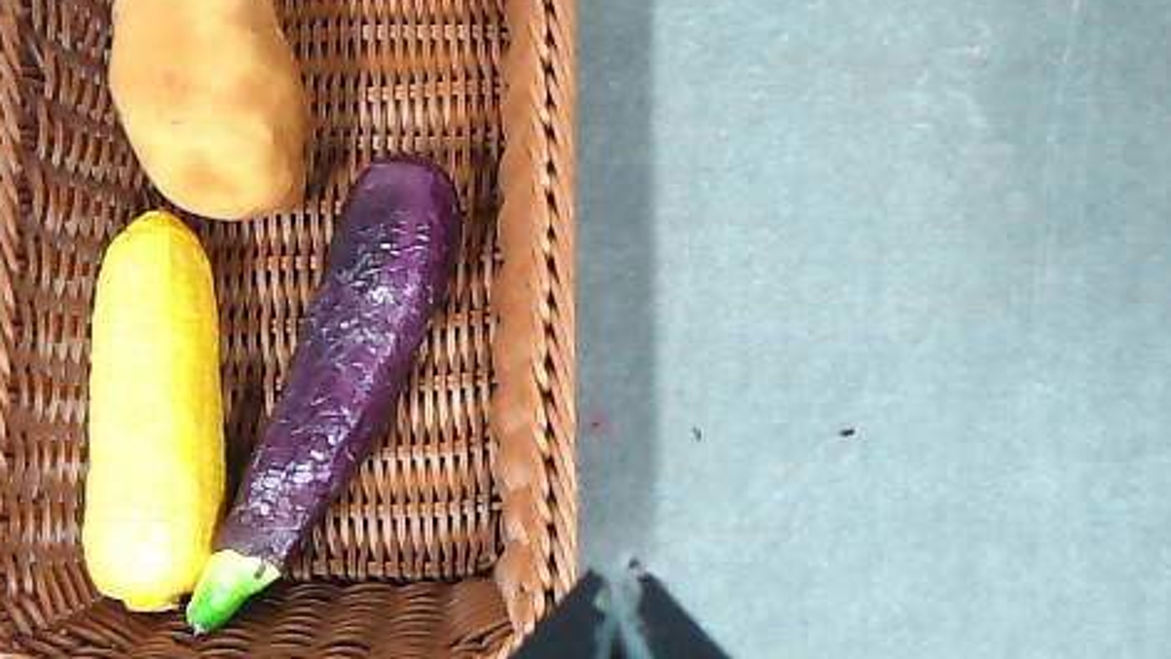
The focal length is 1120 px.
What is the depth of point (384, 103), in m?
0.413
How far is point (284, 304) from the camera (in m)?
0.405
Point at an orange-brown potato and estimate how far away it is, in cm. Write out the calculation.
Position in the image: (207, 78)
Edge pixels: (115, 106), (296, 61)
Apparent size = √((296 - 115)² + (106 - 61)²) = 187 px
Actual size ≈ 5.8 cm
Distance = focal length · actual size / apparent size = 1120 · 5.8 / 187 = 34.7 cm
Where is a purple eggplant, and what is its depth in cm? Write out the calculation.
Position in the image: (336, 371)
Edge pixels: (258, 596), (429, 163)
Apparent size = √((429 - 258)² + (596 - 163)²) = 466 px
Actual size ≈ 15.1 cm
Distance = focal length · actual size / apparent size = 1120 · 15.1 / 466 = 36.3 cm
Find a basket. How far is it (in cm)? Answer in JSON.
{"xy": [538, 235], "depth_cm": 34.9}
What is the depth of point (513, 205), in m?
0.378
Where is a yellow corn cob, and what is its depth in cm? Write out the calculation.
Position in the image: (152, 404)
Edge pixels: (149, 611), (165, 211)
Apparent size = √((165 - 149)² + (611 - 211)²) = 400 px
Actual size ≈ 13.2 cm
Distance = focal length · actual size / apparent size = 1120 · 13.2 / 400 = 37.0 cm
